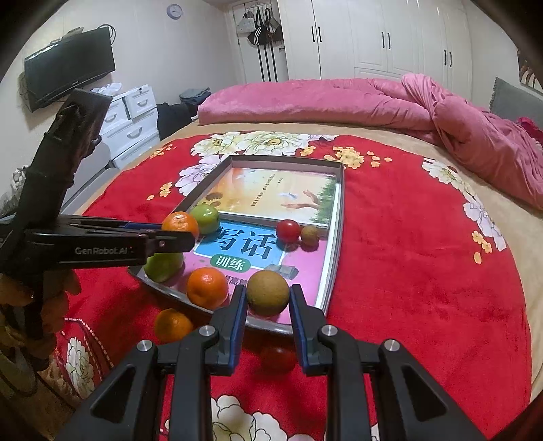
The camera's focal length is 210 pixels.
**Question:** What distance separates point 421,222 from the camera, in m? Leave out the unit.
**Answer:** 0.242

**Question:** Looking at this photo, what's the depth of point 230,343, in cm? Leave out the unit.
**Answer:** 7.0

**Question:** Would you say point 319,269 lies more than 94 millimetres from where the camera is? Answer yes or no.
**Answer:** Yes.

